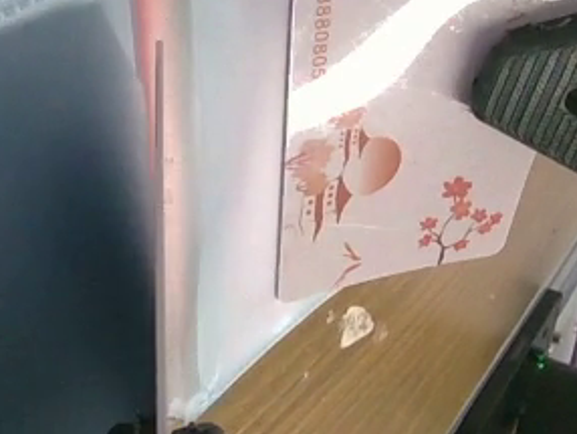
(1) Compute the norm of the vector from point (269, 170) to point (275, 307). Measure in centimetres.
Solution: roughly 3.5 centimetres
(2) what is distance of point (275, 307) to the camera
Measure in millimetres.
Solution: Estimated at 164 millimetres.
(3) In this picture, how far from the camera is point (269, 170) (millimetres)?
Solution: Around 141 millimetres.
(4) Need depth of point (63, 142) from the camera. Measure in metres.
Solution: The camera is 0.088 metres from point (63, 142).
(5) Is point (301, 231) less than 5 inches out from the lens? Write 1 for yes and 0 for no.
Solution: 0
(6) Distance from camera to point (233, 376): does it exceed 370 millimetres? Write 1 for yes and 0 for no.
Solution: 0
